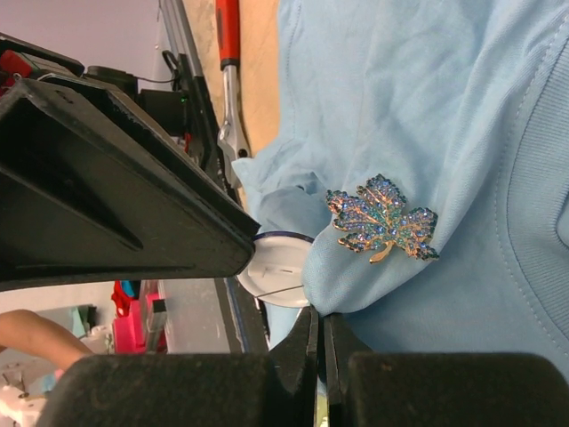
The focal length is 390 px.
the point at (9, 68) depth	115 mm
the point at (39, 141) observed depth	120 mm
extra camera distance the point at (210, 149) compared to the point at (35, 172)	382 mm
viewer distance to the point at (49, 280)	131 mm
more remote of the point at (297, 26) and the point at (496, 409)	The point at (297, 26)
